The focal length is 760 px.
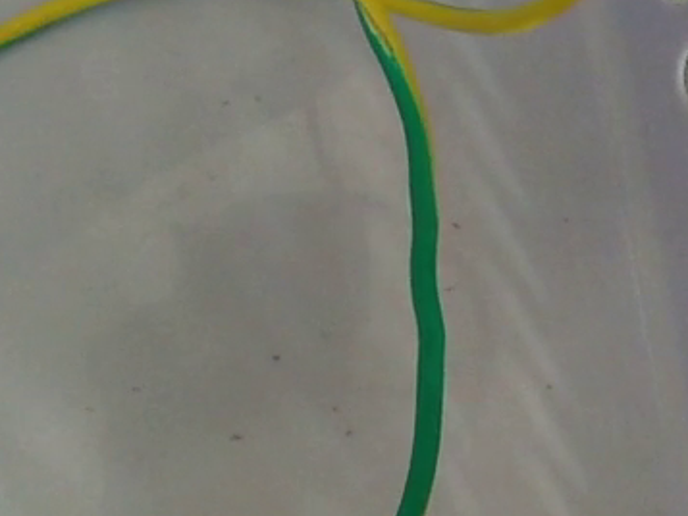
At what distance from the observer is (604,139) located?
112 mm

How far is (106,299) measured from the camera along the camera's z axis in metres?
0.111

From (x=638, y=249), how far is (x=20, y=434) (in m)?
0.096

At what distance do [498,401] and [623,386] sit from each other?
20 millimetres

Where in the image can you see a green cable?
(417, 299)

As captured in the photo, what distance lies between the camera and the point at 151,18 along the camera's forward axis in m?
0.112

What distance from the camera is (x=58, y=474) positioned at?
11.0cm

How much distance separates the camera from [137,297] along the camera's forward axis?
112 mm

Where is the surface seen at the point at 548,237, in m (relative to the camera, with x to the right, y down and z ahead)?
(0.031, -0.003, 0.115)

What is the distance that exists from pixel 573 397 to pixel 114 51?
0.087m

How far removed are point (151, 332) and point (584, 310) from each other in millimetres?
66

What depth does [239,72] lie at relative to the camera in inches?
4.45

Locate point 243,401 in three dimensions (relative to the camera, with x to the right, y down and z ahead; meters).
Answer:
(-0.015, 0.022, 0.113)

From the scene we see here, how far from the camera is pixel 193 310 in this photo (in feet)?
0.368

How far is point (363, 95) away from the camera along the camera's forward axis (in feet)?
0.376
